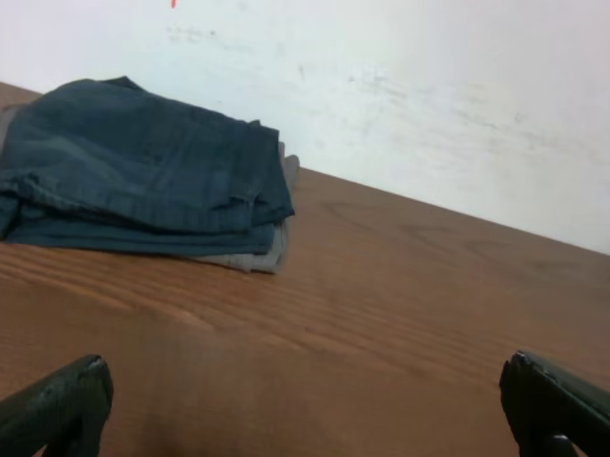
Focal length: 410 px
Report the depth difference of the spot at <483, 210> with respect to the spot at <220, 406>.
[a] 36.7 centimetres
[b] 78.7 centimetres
[a]
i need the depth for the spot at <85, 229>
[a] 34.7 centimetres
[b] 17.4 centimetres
[a]
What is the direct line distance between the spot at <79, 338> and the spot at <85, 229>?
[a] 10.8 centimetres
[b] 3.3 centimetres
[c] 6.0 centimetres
[a]
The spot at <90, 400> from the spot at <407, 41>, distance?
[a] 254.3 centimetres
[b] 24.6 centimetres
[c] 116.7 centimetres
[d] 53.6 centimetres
[d]
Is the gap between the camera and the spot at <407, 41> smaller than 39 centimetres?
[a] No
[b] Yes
[a]
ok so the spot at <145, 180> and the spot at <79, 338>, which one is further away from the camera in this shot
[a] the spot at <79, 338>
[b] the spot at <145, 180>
[b]
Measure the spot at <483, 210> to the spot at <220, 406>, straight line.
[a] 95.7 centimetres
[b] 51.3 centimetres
[b]
